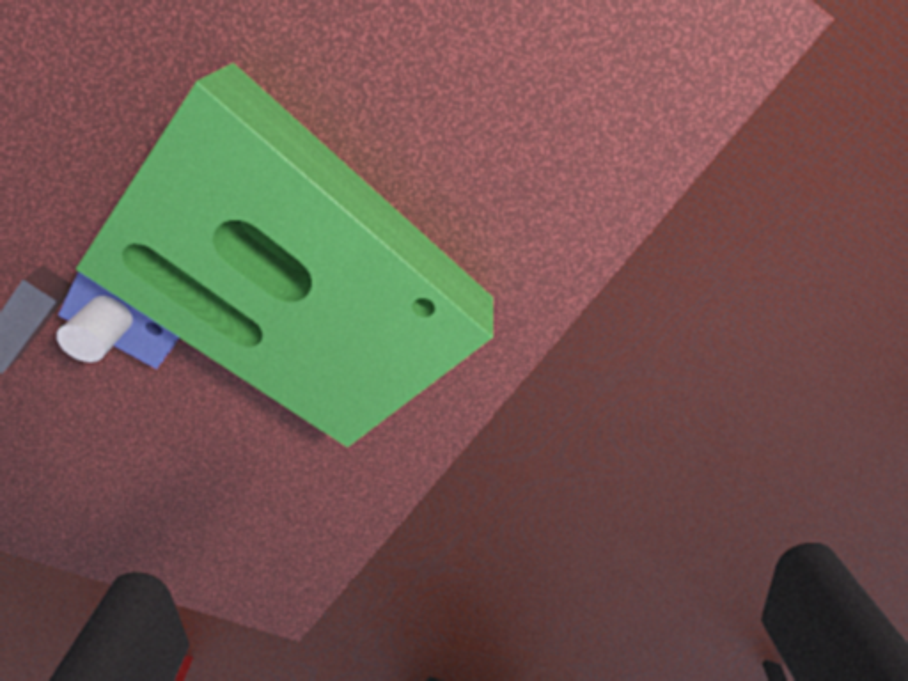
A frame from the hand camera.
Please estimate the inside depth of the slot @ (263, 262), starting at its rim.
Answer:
40 millimeters
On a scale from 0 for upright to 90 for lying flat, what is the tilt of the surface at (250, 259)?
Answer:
0°
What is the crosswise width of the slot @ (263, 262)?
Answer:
35 millimeters
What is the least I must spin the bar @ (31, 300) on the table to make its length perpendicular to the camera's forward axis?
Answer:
43°
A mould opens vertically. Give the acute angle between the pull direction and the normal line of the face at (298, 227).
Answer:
0°
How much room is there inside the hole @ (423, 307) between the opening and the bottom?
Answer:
13 millimeters
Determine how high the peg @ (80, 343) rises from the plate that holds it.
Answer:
36 millimeters
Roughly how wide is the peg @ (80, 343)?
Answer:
30 millimeters
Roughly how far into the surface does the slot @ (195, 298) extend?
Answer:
25 millimeters
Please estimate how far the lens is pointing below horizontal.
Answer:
54°
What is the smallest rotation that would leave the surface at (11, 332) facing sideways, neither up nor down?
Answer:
90°
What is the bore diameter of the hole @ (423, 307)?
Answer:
15 millimeters
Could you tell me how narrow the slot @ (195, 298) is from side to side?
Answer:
26 millimeters
